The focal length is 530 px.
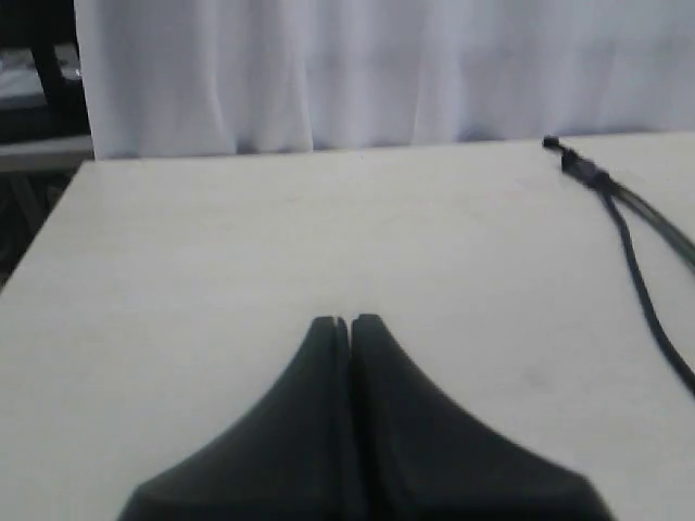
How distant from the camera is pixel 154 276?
0.462 m

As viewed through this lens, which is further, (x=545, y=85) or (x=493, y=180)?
(x=545, y=85)

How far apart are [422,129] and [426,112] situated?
2.3 centimetres

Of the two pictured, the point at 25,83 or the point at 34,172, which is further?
the point at 25,83

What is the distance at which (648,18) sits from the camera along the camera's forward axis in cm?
63.9

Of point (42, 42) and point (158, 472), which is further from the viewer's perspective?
point (42, 42)

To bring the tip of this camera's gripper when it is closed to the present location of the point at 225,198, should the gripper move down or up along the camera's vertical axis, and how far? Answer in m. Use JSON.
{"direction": "up", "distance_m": 0.073}

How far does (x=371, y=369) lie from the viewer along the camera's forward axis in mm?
90

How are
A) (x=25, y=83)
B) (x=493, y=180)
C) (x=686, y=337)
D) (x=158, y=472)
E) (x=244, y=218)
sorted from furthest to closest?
(x=25, y=83) > (x=493, y=180) > (x=244, y=218) > (x=686, y=337) > (x=158, y=472)

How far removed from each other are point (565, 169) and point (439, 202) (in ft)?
0.550

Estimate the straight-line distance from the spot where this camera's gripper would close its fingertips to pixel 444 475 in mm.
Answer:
63

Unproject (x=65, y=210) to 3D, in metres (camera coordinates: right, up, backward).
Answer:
(-0.289, 0.027, -0.558)

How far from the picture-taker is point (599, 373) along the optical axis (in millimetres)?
369

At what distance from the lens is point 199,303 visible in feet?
1.415

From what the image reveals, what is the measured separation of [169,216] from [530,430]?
0.389 m

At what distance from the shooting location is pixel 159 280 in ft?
1.500

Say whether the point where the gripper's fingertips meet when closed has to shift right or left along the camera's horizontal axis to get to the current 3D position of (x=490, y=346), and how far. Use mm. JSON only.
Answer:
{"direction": "right", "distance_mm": 104}

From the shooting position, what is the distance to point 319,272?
1.526 ft

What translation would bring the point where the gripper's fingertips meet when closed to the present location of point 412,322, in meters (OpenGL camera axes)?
(0.050, -0.035, -0.292)

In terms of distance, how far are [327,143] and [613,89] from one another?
368 mm

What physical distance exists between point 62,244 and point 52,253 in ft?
0.047

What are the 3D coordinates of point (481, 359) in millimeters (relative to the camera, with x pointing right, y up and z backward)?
(96, -88, -380)

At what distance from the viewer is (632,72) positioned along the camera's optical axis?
2.209 ft

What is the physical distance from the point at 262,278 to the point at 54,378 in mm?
167

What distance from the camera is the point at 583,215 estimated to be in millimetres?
543

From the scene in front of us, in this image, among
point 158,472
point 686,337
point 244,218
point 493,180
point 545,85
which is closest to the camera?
point 158,472

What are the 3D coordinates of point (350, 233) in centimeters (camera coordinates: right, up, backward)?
(0.5, 0.2, -51.6)
